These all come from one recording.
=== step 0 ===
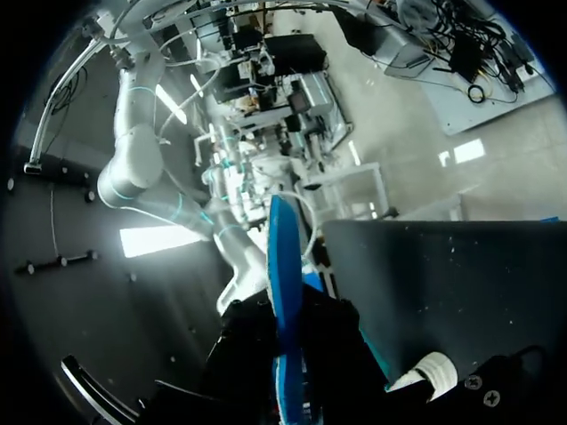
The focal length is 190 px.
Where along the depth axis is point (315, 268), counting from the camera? 1.46 metres.
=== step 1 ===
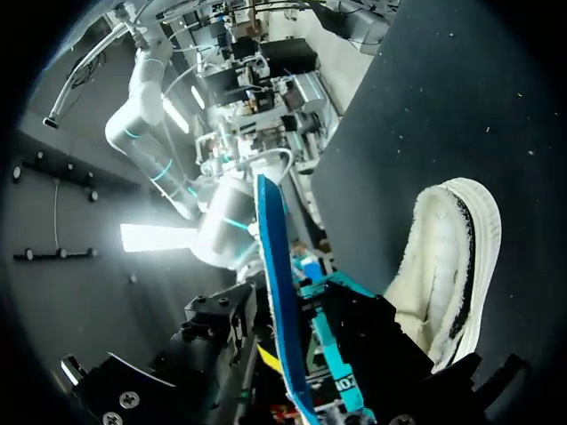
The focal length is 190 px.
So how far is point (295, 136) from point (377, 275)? 3.05 metres.
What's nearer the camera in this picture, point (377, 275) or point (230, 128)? Point (377, 275).
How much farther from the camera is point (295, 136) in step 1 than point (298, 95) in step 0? 1.47 metres.
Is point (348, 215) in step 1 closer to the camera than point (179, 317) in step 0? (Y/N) Y.
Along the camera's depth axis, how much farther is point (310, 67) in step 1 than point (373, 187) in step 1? 1.33 metres.
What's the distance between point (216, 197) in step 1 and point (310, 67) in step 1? 2.06 metres.
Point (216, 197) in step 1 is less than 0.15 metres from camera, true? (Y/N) N.
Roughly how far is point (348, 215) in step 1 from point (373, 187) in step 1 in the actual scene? 0.16 metres.
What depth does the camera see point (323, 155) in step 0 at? 2.55 metres.
